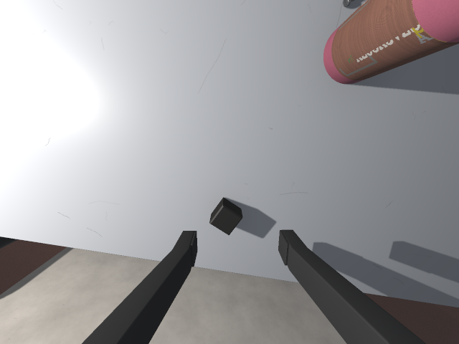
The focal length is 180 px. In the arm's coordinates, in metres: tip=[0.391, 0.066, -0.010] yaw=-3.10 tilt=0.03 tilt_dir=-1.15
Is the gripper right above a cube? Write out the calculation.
Cube: pixel (226, 216)
Going straight down, the gripper lands at: (235, 214)
Error right in the picture ≈ -0.010 m
Error up in the picture ≈ -0.004 m
Picture right, in the arm's axes = (cos(yaw), sin(yaw)) = (cos(-3.10), sin(-3.10)) = (-0.999, -0.042)
Picture up, in the arm's axes = (-sin(yaw), cos(yaw)) = (0.042, -0.999)
Move = error right × picture right + error up × picture up = -0.010 × (-0.999, -0.042) + (-0.004) × (0.042, -0.999) = (0.010, 0.004) m
New position = tip + move = (0.391, 0.066) + (0.010, 0.004) = (0.401, 0.070) m
Distance to move = √(0.010² + 0.004²) = 0.011 m
Lined up (within 0.02 m)? 0.011 < 0.02, so yes
